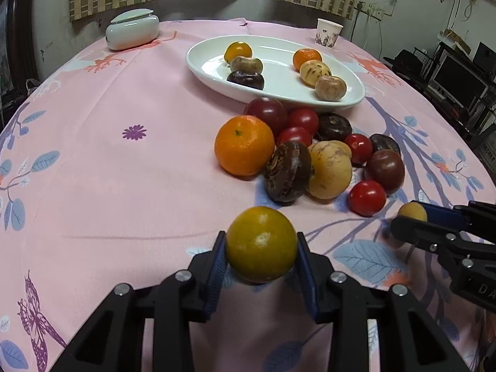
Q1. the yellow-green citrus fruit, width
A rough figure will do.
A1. 4 cm

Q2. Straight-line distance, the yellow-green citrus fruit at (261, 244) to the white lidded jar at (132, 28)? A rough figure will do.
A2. 51 cm

